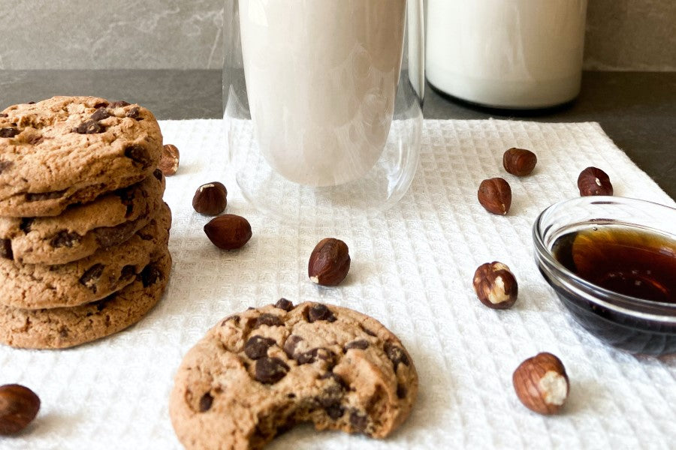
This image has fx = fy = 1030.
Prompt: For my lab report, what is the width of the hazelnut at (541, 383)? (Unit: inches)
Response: 0.6 inches

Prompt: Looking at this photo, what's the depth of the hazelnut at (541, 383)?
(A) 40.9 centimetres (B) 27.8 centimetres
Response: B

